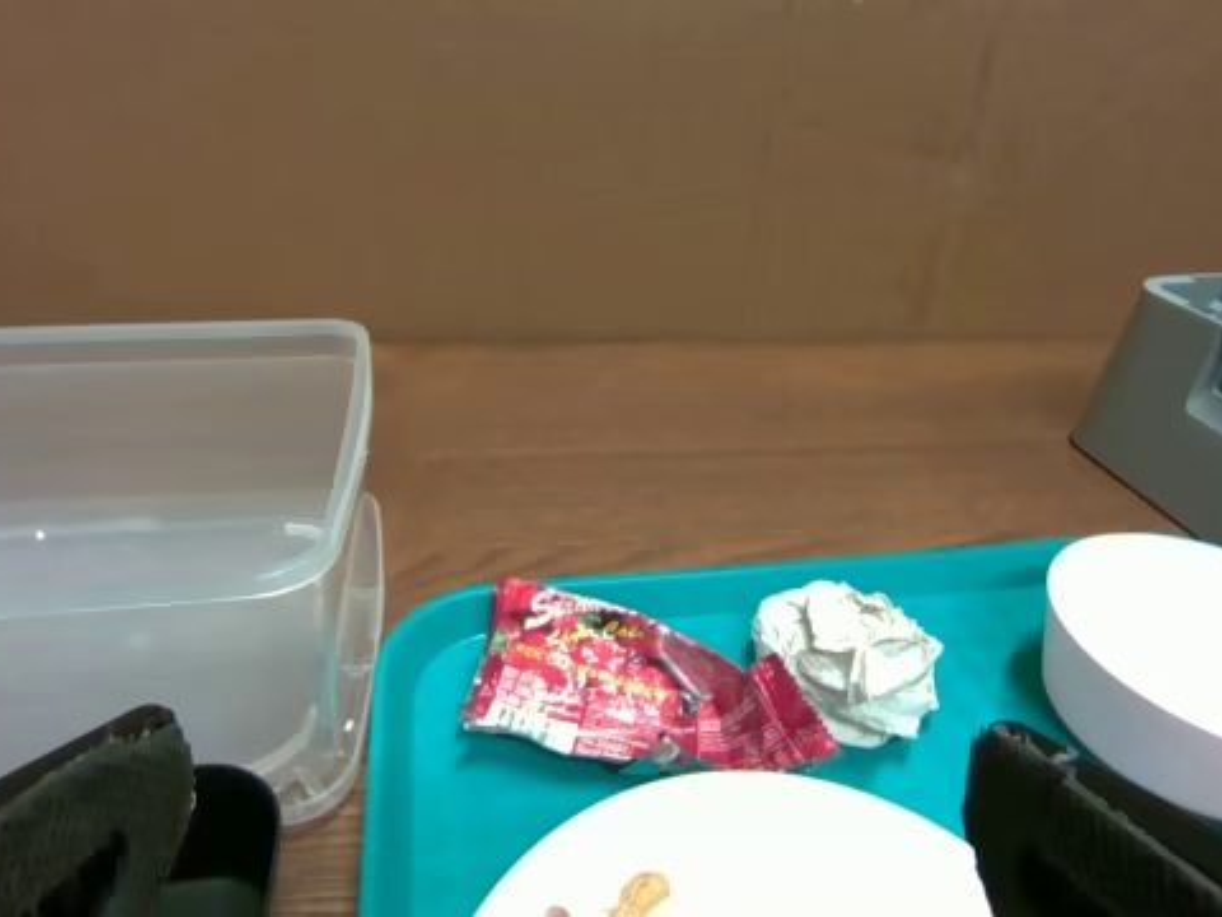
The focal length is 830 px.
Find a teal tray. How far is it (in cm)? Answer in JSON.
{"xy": [472, 793], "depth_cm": 28.2}
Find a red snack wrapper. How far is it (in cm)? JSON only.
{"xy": [604, 686], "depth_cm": 30.3}
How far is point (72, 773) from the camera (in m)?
0.075
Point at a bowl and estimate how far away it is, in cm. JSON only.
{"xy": [1215, 663], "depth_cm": 28.3}
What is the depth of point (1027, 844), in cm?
8.3
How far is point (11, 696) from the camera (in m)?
0.224
